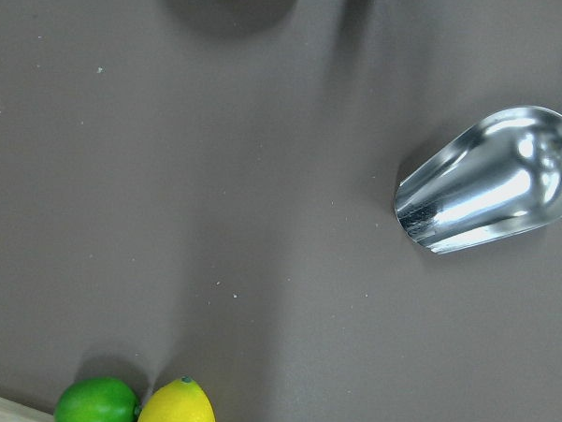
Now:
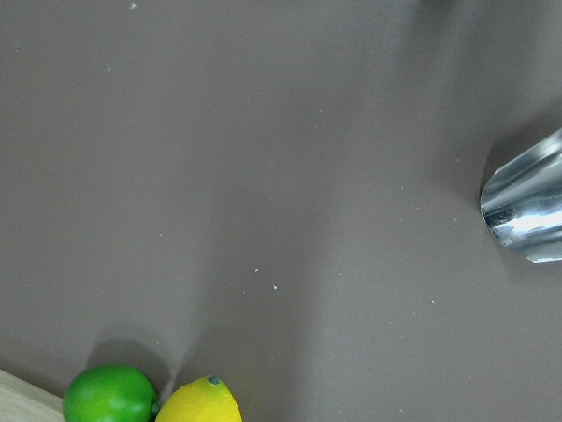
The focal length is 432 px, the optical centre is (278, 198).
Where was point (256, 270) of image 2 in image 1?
[218, 283]
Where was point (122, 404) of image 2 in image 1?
[108, 408]
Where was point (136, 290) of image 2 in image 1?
[115, 310]
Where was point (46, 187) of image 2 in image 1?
[31, 226]
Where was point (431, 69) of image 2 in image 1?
[346, 106]
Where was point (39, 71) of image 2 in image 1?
[21, 128]
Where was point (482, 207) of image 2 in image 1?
[397, 212]
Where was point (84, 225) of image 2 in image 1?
[66, 256]
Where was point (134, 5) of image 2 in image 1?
[100, 69]
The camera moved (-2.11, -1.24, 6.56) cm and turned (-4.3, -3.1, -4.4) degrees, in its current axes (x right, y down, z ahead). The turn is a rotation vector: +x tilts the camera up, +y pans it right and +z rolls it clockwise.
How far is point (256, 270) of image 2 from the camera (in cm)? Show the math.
In image 1: (218, 283)
Lens distortion: small
Without the rotation = (218, 283) rotated by (4.3, 3.1, 4.4) degrees = (237, 245)
Shift in y = 245 - 270 = -25 px
Pixels from centre = 245 - 198 = 47 px
Depth = (focal length * move down - pixels from centre * move ahead) / shift = (432 * (-1.24) - 47 * 6.56) / (-25) = (-535.68 - 308.32) / (-25) = -844 / (-25) = 33.8 cm
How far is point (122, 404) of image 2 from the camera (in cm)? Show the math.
In image 1: (108, 408)
Lens distortion: small
Without the rotation = (108, 408) rotated by (4.3, 3.1, 4.4) degrees = (126, 354)
Shift in y = 354 - 404 = -50 px
Pixels from centre = 354 - 198 = 156 px
Depth = (focal length * move down - pixels from centre * move ahead) / shift = (432 * (-1.24) - 156 * 6.56) / (-50) = (-535.68 - 1023.36) / (-50) = -1559.04 / (-50) = 31.2 cm
